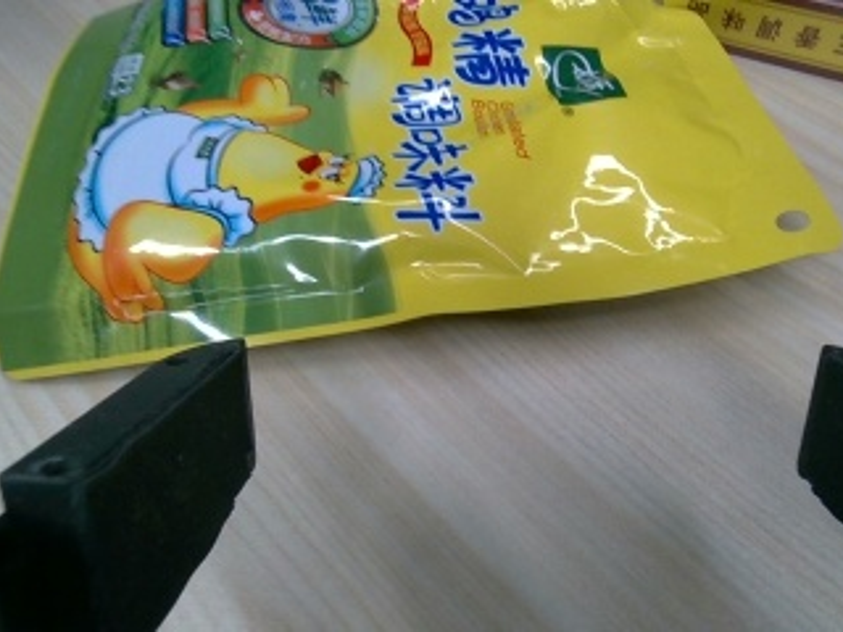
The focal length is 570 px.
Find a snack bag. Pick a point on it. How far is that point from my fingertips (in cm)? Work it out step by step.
Where the fingertips would meet: at (513, 349), depth ~ 11.2 cm
Snack bag: at (322, 167), depth ~ 14.7 cm
Forward = object depth - fingertip depth = 14.7 - 11.2 = 3.5 cm
Right of the fingertips ~ -4.6 cm
Down from the fingertips ~ -4.5 cm
Distance = sqrt(forward**2 + right**2 + down**2) = sqrt(3.5**2 + (-4.6)**2 + (-4.5)**2) = 7.3 cm
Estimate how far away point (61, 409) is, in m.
0.137
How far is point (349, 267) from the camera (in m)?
0.139
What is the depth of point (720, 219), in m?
0.143
